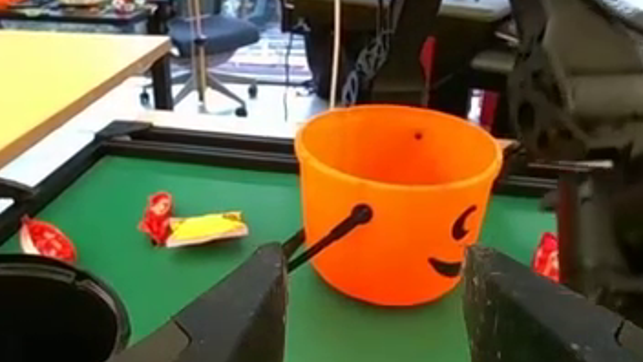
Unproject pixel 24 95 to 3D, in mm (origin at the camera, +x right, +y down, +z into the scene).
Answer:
(-472, -135, 916)

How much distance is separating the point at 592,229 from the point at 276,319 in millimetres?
263

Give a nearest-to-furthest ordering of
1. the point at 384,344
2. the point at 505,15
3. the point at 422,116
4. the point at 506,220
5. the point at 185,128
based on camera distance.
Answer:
the point at 384,344
the point at 422,116
the point at 506,220
the point at 185,128
the point at 505,15

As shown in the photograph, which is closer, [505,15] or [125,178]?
[125,178]

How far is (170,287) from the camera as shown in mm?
535

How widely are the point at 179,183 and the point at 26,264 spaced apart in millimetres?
363

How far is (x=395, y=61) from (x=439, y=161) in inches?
4.85

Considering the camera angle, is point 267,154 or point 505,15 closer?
point 267,154

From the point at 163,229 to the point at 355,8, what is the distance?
25.80 inches

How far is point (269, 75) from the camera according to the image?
346.2 centimetres

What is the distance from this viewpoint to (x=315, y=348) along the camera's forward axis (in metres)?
0.475

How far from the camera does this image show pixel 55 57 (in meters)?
1.115

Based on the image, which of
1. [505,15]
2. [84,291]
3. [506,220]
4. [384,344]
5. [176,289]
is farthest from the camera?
[505,15]

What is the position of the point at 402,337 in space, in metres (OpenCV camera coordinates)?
(0.066, 0.129, 0.491)

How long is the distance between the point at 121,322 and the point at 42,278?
8.1 cm

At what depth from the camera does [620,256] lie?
302mm

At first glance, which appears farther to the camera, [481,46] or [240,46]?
[240,46]

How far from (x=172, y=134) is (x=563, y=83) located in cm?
59.7

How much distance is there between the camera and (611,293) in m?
0.294

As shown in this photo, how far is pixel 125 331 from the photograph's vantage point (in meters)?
0.296

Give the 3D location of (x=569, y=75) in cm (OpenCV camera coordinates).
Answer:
(13.5, -5.8, 32.6)

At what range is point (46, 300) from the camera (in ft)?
1.159

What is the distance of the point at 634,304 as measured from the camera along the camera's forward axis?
0.962ft
